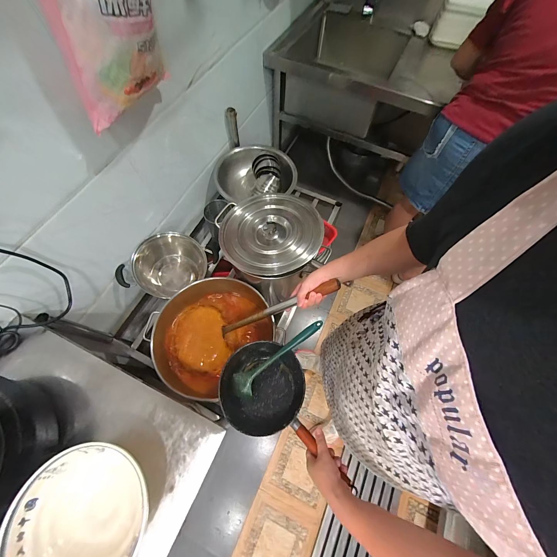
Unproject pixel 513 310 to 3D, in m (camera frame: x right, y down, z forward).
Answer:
(0.160, 0.022, 0.165)

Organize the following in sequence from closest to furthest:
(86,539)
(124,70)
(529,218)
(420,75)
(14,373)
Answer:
(529,218), (86,539), (124,70), (14,373), (420,75)

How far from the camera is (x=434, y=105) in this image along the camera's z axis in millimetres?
976

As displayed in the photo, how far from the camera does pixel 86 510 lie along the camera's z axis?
42.5 centimetres

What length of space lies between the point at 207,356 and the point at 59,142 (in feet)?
2.140

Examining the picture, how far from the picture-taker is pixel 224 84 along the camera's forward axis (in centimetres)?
104.6

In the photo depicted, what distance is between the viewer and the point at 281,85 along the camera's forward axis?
1.165 meters

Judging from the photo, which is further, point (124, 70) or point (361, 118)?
point (361, 118)

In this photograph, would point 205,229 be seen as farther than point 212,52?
Yes

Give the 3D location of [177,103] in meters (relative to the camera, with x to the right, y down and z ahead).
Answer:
(-0.332, -0.576, 0.797)

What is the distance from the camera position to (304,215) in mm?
757

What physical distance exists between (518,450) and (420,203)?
3.413 ft

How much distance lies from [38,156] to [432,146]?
1136 millimetres

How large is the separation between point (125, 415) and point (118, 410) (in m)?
0.020

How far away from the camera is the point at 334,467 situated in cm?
45.2

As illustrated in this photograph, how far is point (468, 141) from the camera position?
2.498 feet

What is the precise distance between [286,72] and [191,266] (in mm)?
970

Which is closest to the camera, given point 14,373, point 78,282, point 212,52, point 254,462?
point 14,373

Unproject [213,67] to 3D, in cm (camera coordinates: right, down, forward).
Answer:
(-25.7, -82.8, 95.4)

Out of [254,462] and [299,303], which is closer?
[299,303]

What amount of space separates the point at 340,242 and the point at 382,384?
1.316 m

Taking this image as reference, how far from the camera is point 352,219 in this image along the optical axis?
1.534 metres

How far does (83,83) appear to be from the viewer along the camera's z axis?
1.595ft
